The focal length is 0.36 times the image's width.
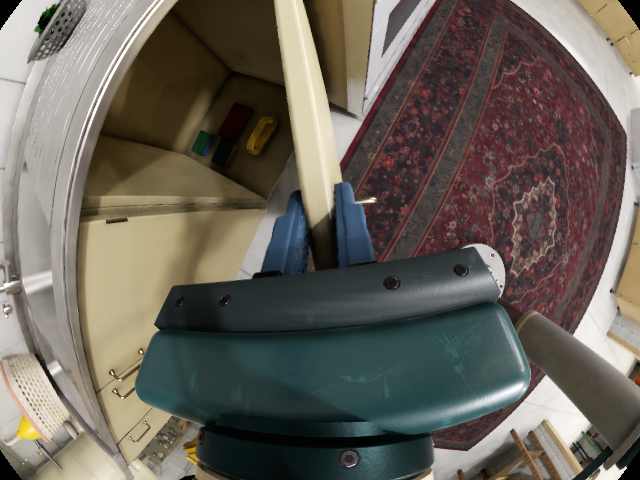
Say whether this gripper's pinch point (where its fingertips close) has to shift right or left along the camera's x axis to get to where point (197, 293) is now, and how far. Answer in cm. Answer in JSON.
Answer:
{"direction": "left", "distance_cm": 4.5}

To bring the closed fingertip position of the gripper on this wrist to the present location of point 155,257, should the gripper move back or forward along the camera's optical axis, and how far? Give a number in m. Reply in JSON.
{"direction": "forward", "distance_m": 0.183}

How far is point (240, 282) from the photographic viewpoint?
0.072 meters

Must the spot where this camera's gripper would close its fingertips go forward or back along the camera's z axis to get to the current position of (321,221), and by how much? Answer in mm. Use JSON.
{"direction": "back", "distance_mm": 27}

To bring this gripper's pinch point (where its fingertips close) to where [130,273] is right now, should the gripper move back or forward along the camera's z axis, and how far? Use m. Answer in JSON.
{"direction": "forward", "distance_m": 0.130}

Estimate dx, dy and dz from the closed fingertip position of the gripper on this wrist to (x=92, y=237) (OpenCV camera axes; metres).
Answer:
(-0.278, 0.024, 0.032)

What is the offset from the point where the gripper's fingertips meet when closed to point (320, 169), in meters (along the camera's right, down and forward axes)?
(-0.001, -0.011, -0.031)

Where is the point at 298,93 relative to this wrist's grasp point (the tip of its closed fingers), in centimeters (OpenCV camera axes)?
(-1.4, -5.8, -3.6)

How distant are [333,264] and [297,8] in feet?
0.602

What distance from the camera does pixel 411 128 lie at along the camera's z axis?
31.69 inches

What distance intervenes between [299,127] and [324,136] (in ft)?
0.076

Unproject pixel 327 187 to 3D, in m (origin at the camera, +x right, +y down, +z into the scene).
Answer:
(0.004, -0.028, 0.121)

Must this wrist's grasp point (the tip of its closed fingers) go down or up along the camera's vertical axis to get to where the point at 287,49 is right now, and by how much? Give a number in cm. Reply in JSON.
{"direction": "up", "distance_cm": 9.4}

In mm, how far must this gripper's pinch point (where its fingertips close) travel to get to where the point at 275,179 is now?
688

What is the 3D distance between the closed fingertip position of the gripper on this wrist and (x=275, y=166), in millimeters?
696

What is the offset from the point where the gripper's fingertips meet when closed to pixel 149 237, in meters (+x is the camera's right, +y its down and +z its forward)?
(-0.272, 0.023, 0.147)

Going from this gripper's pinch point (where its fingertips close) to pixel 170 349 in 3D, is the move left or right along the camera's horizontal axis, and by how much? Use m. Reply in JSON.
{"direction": "left", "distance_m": 0.046}

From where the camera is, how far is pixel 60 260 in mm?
129

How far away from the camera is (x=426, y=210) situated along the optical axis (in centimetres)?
84.6
